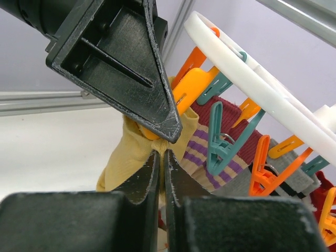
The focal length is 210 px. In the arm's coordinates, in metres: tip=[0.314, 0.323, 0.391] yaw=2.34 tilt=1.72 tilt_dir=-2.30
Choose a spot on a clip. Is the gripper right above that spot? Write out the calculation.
Clip: pixel (190, 87)
Spot straight below the gripper: (162, 155)
Offset right in the picture: about 0.004 m
Offset up in the picture: about 0.036 m
Picture right, in the arm's axes = (cos(yaw), sin(yaw)) = (cos(2.34), sin(2.34)) = (-0.696, 0.718)
Picture up, in the arm's axes = (-sin(yaw), cos(yaw)) = (-0.718, -0.696)
Move = offset right * picture right + offset up * picture up = 0.004 * (-0.696, 0.718) + 0.036 * (-0.718, -0.696) = (-0.029, -0.022) m
New position = tip + move = (0.314, 0.323) + (-0.029, -0.022) = (0.285, 0.301) m
Distance to move = sqrt((-0.029)^2 + (-0.022)^2) = 0.036 m
Lined up (within 0.02 m)? 0.036 >= 0.02, so no
